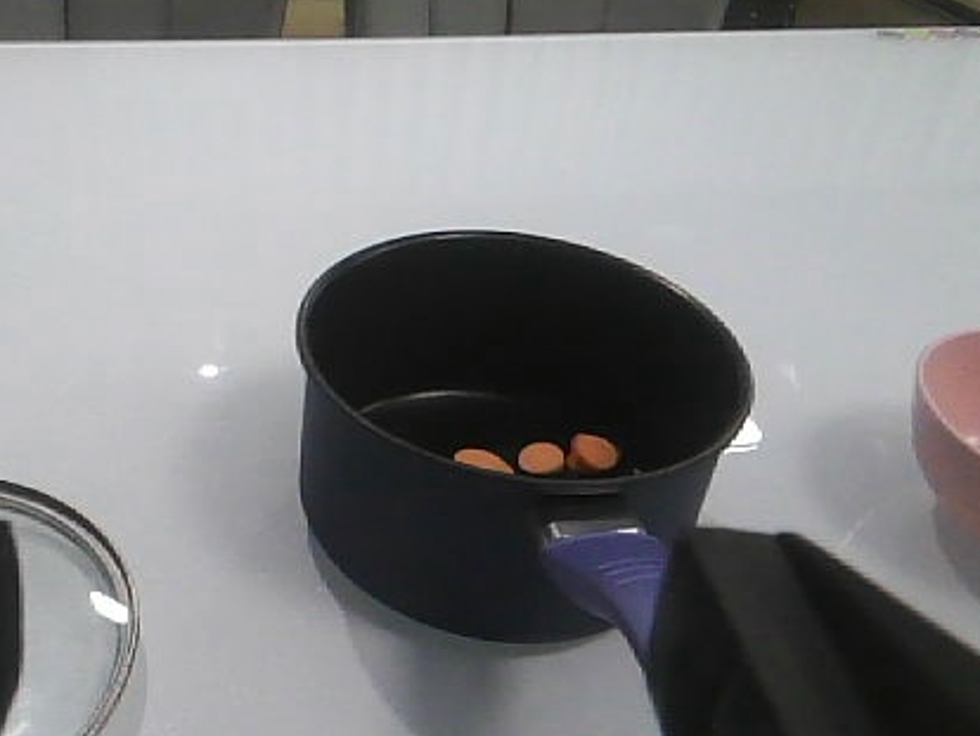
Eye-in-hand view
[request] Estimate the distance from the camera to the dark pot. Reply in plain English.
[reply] The camera sees the dark pot at a depth of 533mm.
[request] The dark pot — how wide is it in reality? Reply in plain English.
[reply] The estimated width of the dark pot is 151mm.
